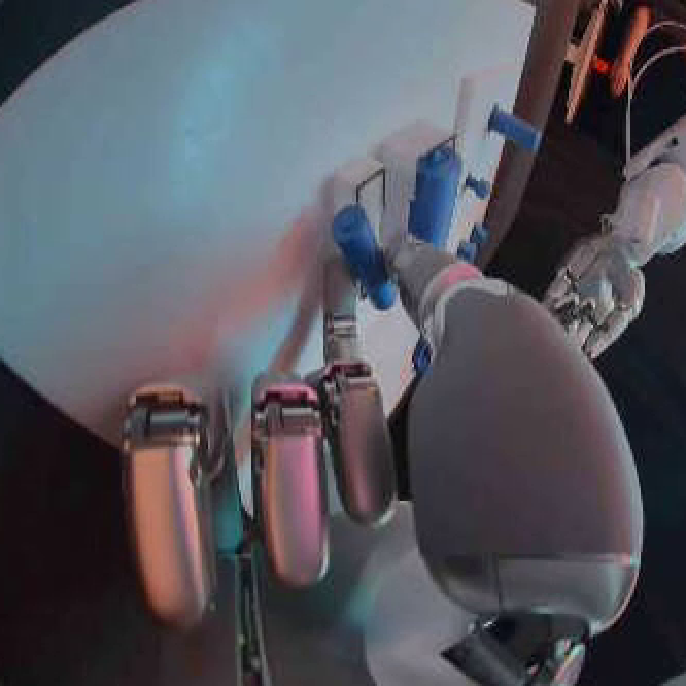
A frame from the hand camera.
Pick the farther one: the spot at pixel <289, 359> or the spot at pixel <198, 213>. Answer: the spot at pixel <289, 359>
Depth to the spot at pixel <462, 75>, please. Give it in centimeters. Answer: 13.2 centimeters
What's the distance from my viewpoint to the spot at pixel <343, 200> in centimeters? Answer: 10.9 centimeters
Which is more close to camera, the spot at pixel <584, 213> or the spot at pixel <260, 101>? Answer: the spot at pixel <260, 101>
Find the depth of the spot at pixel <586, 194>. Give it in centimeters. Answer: 111.7 centimeters
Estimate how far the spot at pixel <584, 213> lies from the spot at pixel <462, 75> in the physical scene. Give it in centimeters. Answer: 159.7 centimeters
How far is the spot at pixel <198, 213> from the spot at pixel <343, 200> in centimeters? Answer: 5.7 centimeters
